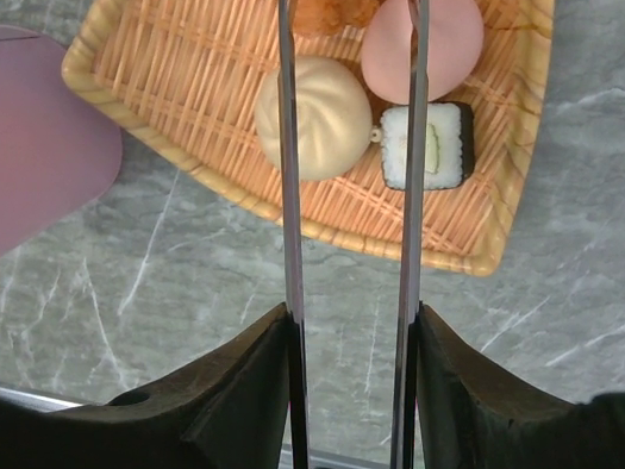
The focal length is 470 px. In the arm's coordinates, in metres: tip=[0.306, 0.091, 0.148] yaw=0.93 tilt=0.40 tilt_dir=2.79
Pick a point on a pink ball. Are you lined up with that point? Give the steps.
Pink ball: pixel (439, 38)
Spot straight below the gripper: (388, 184)
Gap right in the image ≈ 0.022 m
Gap up in the image ≈ 0.075 m
Image right, in the arm's axes = (cos(yaw), sin(yaw)) = (cos(0.93), sin(0.93)) = (0.598, 0.802)
Image up, in the arm's axes = (-sin(yaw), cos(yaw)) = (-0.802, 0.598)
Move = gap right × image right + gap up × image up = 0.022 × (0.598, 0.802) + 0.075 × (-0.802, 0.598) = (-0.047, 0.062) m
Goal = tip + move = (0.306, 0.091) + (-0.047, 0.062) = (0.259, 0.153) m
Distance to move = √((-0.047)² + 0.062²) = 0.078 m
Lined up (within 0.02 m)? 0.078 ≥ 0.02, so no
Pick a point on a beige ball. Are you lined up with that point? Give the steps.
Beige ball: pixel (316, 119)
Spot straight below the gripper: (388, 184)
Gap right in the image ≈ -0.031 m
Gap up in the image ≈ 0.042 m
Image right, in the arm's axes = (cos(yaw), sin(yaw)) = (cos(0.93), sin(0.93)) = (0.598, 0.802)
Image up, in the arm's axes = (-sin(yaw), cos(yaw)) = (-0.802, 0.598)
Move = gap right × image right + gap up × image up = -0.031 × (0.598, 0.802) + 0.042 × (-0.802, 0.598) = (-0.052, 0.000) m
Goal = tip + move = (0.306, 0.091) + (-0.052, 0.000) = (0.254, 0.091) m
Distance to move = √((-0.052)² + 0.000²) = 0.052 m
Lined up (within 0.02 m)? 0.052 ≥ 0.02, so no
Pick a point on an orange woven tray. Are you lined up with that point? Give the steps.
Orange woven tray: pixel (502, 227)
Spot straight below the gripper: (388, 184)
Gap right in the image ≈ 0.059 m
Gap up in the image ≈ -0.012 m
Image right, in the arm's axes = (cos(yaw), sin(yaw)) = (cos(0.93), sin(0.93)) = (0.598, 0.802)
Image up, in the arm's axes = (-sin(yaw), cos(yaw)) = (-0.802, 0.598)
Move = gap right × image right + gap up × image up = 0.059 × (0.598, 0.802) + (-0.012) × (-0.802, 0.598) = (0.045, 0.040) m
Goal = tip + move = (0.306, 0.091) + (0.045, 0.040) = (0.351, 0.131) m
Distance to move = √(0.045² + 0.040²) = 0.060 m
Lined up (within 0.02 m)? 0.060 ≥ 0.02, so no
